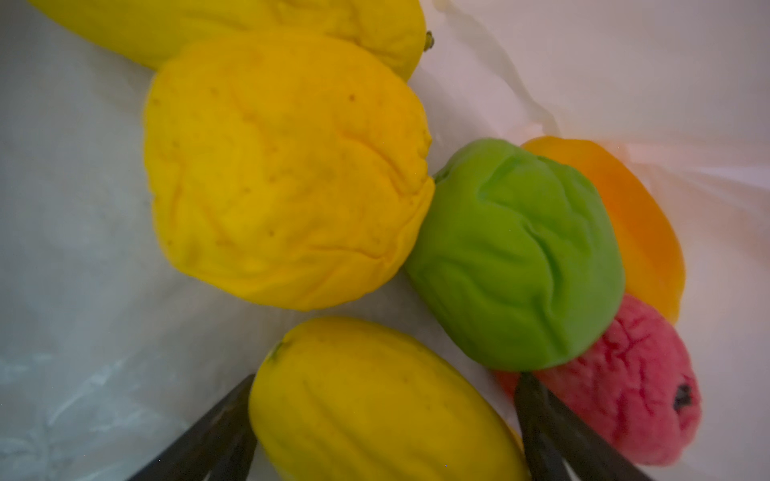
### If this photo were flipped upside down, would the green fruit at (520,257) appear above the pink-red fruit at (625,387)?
no

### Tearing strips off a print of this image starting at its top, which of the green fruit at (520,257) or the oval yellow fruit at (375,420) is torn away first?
the green fruit

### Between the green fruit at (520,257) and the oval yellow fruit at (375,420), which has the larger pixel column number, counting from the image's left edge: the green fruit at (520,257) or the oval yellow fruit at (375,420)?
the green fruit

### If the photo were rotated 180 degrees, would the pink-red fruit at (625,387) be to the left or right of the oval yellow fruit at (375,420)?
left

